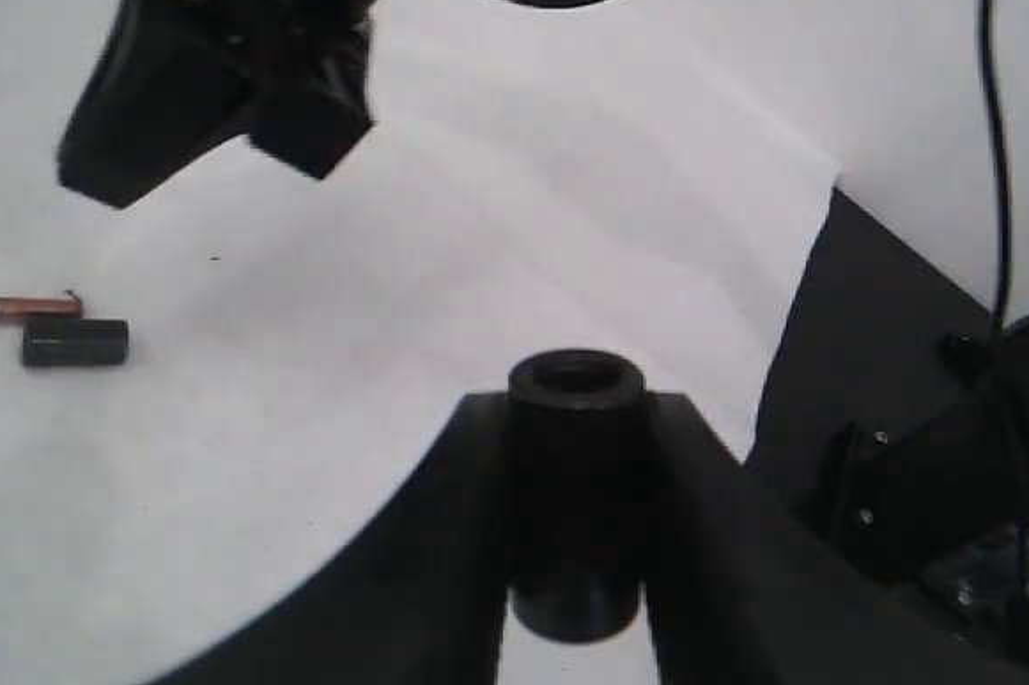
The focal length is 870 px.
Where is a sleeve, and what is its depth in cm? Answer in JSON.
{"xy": [574, 517], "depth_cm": 10.4}
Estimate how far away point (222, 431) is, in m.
0.350
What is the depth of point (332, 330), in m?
0.407
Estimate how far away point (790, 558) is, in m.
0.077
